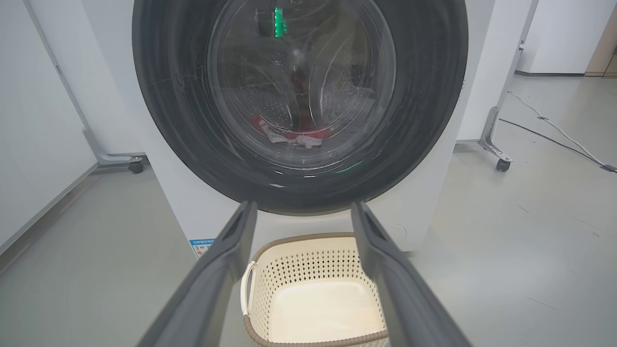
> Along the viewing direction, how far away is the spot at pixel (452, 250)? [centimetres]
64.9 centimetres.
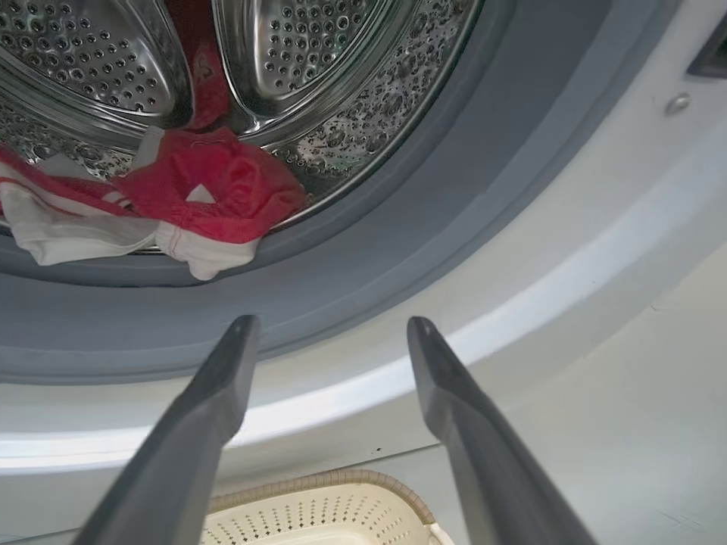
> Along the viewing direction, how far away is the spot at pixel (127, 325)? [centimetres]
15.4 centimetres.
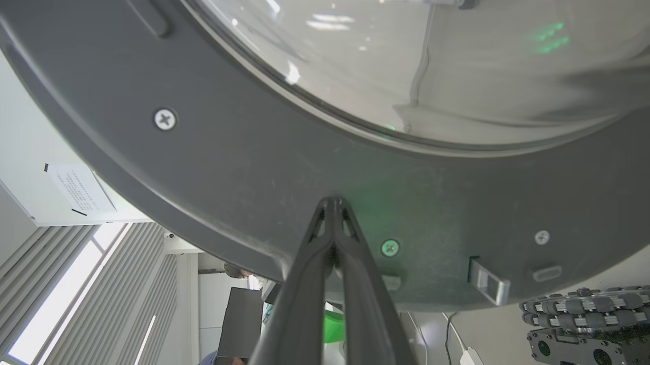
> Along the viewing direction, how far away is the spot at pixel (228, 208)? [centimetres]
13.0 centimetres.
